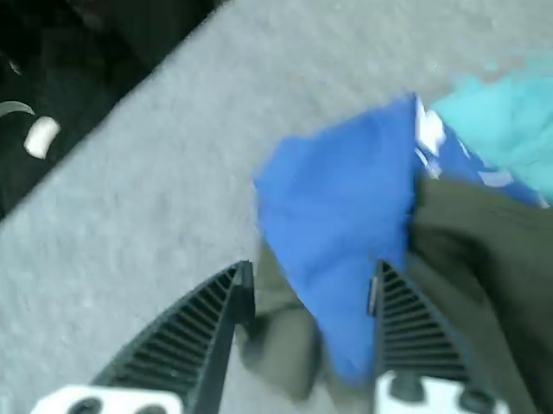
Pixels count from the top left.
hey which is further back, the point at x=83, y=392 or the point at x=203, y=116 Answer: The point at x=203, y=116.
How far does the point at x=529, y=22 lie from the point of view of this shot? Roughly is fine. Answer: Approx. 332 mm.
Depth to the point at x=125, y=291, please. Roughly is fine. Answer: Approx. 301 mm.
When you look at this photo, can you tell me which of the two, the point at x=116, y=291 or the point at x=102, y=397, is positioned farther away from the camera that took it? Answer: The point at x=116, y=291.
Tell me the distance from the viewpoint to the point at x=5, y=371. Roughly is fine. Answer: Approx. 293 mm.
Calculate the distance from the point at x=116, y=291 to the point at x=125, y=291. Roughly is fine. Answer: Approx. 8 mm.
